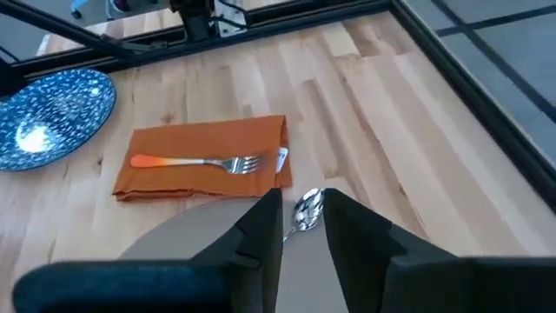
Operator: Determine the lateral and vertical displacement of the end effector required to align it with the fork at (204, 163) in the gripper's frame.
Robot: Left by 109 millimeters / down by 86 millimeters
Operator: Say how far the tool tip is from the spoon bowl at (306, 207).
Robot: Approximately 239 millimeters
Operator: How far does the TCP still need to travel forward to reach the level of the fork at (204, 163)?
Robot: Approximately 255 millimeters
